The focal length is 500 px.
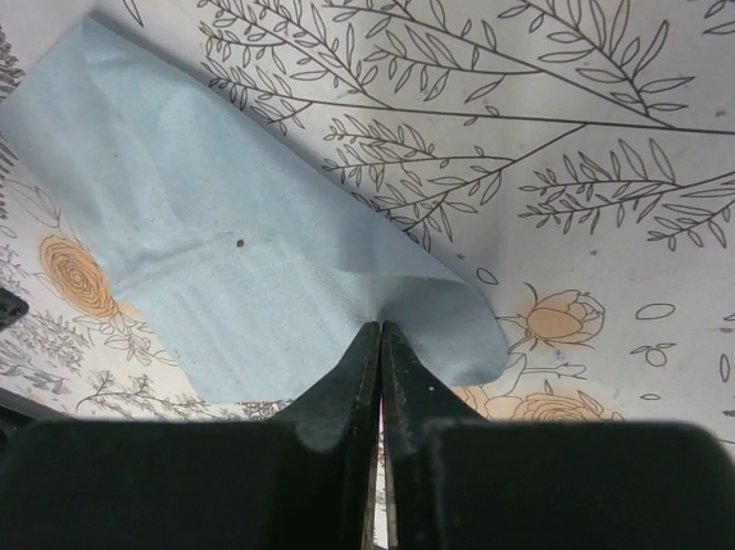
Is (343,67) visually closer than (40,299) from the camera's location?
Yes

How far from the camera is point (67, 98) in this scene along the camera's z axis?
0.153 metres

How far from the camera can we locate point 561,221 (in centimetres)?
11.2

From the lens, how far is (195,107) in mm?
131

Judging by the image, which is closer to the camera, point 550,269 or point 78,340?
point 550,269

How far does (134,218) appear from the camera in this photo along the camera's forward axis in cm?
16.8

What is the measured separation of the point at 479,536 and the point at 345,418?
52 mm

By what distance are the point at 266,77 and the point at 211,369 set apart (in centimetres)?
12.4

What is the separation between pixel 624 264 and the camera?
11.1 centimetres

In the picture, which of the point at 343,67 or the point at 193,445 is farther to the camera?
the point at 343,67

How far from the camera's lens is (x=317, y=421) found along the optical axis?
0.078 meters

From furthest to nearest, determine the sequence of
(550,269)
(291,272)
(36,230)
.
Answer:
(36,230), (291,272), (550,269)

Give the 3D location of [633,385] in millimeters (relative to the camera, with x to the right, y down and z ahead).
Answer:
(69, 29, 128)

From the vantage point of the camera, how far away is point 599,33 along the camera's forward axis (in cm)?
9.0

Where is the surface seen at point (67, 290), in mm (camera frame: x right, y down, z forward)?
(-127, 7, 215)

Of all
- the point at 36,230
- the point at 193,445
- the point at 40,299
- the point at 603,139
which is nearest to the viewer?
the point at 193,445

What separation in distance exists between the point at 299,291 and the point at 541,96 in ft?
0.296

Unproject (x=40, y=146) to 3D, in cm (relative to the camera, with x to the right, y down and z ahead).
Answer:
(-11.0, -4.3, 17.1)

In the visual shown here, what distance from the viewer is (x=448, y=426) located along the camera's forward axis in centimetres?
3.3

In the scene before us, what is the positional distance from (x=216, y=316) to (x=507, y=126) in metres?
0.121

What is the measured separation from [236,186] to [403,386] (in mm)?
78

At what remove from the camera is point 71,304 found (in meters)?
0.220

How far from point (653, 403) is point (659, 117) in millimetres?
75
